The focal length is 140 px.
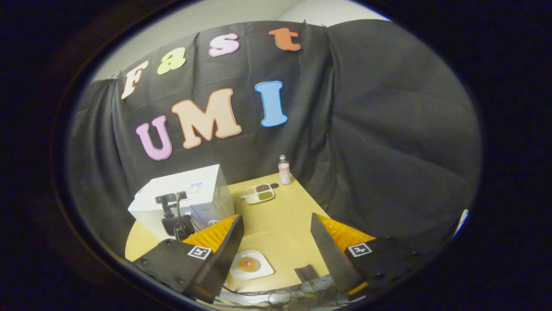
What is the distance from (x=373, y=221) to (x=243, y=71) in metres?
1.279

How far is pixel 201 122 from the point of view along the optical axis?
654 mm

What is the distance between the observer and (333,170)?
3.126 feet

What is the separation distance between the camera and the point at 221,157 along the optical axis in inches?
30.54

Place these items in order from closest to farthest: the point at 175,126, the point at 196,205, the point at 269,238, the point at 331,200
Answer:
the point at 196,205 < the point at 269,238 < the point at 175,126 < the point at 331,200

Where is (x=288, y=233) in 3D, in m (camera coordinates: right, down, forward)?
(0.048, 0.325, 0.458)

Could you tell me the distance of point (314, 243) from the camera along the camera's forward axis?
38.9 centimetres

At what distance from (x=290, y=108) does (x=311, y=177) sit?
58.0 cm

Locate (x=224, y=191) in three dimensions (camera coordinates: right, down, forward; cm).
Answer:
(-22.3, 15.5, 53.6)

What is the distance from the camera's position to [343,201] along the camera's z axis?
92.3cm

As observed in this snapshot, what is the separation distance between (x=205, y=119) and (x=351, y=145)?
85.0 cm

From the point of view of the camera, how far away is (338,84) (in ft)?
2.108

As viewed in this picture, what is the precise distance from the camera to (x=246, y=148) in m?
0.793

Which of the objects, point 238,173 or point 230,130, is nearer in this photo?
point 230,130

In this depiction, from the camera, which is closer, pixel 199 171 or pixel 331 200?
pixel 199 171

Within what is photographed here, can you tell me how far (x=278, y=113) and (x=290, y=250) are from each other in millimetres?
763

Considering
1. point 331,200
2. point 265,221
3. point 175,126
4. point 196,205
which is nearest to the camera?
point 196,205

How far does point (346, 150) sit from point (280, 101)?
0.520 meters

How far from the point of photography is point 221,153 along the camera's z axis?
0.764m

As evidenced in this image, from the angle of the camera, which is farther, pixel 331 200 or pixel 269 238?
pixel 331 200

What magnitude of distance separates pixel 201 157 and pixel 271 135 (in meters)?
0.454

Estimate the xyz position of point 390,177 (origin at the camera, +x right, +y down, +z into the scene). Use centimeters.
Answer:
(56.5, 10.0, 49.0)

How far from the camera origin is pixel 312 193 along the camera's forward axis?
1023mm
